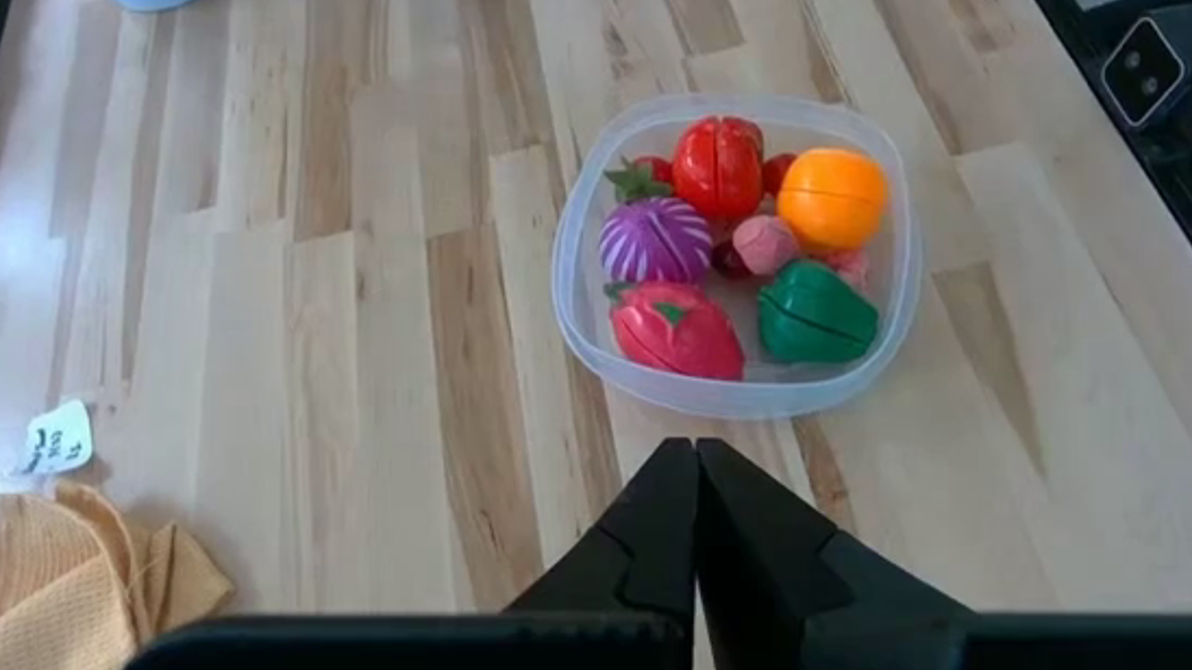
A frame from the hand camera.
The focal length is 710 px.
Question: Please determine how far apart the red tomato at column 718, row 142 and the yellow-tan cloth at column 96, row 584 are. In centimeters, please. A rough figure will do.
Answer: The distance of the red tomato at column 718, row 142 from the yellow-tan cloth at column 96, row 584 is about 38cm.

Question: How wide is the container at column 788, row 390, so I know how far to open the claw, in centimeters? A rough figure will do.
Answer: Side to side, the width of the container at column 788, row 390 is about 20cm.

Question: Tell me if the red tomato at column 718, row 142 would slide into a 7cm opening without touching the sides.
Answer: Yes.

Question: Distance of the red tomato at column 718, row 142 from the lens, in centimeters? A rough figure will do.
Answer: The red tomato at column 718, row 142 lies at roughly 35cm from the camera.

